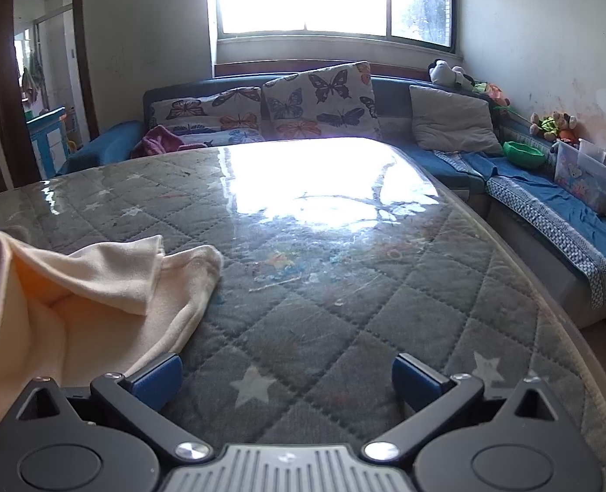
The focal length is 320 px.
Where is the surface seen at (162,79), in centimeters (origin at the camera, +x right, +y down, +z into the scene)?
(-80.6, -101.2, 160.9)

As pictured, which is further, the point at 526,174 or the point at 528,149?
the point at 528,149

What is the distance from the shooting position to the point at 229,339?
0.515ft

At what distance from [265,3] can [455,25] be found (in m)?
1.661

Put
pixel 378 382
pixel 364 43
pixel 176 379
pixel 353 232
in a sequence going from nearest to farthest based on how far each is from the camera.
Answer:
pixel 176 379, pixel 378 382, pixel 353 232, pixel 364 43

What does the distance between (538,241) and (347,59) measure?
147.5cm

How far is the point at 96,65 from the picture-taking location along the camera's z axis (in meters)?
1.458

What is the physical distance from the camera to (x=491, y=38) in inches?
73.67

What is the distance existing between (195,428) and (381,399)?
3.30 inches

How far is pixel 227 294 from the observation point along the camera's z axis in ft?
0.608

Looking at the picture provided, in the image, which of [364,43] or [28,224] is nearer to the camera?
[28,224]

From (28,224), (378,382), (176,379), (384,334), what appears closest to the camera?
(176,379)

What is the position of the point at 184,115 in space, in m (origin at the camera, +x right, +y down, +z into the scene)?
(-0.597, -0.685, 1.499)

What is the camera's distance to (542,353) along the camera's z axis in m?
0.151

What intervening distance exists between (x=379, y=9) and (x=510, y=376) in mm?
2908

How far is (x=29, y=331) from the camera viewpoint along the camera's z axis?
13.3 cm

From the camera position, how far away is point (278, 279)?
0.653 feet

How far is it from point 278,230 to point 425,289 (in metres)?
0.117

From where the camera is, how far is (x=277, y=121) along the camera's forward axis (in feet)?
5.256

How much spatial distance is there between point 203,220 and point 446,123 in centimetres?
184.2

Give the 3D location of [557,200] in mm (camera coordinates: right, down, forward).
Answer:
(1096, -228, 1070)

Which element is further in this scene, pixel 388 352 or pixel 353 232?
pixel 353 232

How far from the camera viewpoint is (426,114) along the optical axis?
1.705 meters
